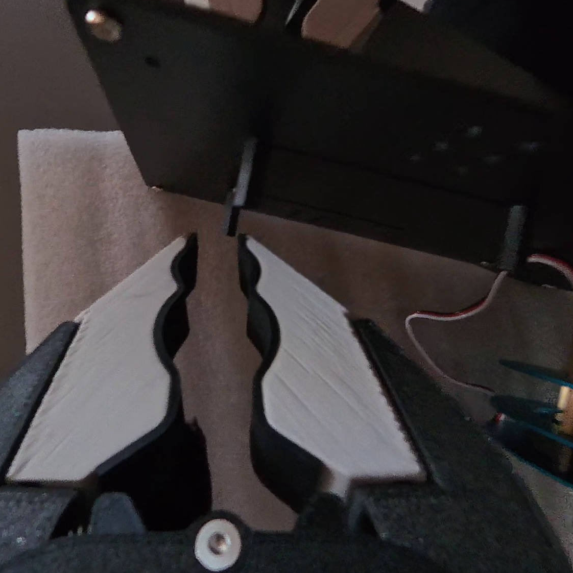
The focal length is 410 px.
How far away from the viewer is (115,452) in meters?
0.063

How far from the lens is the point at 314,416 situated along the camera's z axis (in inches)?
2.95

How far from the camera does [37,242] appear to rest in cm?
15.2

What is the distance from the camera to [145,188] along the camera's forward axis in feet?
0.563

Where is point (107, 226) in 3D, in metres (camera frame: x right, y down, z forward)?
(-0.078, -0.026, 0.164)

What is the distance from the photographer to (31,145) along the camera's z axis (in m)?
0.156

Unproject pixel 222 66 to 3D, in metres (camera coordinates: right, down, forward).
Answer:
(-0.011, -0.034, 0.062)

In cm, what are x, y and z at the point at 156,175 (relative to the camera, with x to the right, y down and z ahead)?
(-5.1, -4.2, 14.7)

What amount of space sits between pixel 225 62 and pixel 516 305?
21.3 cm

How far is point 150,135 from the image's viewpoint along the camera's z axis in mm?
100

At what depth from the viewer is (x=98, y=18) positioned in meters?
0.051

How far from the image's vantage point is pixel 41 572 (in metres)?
0.045

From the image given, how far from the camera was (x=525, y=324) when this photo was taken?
0.757ft
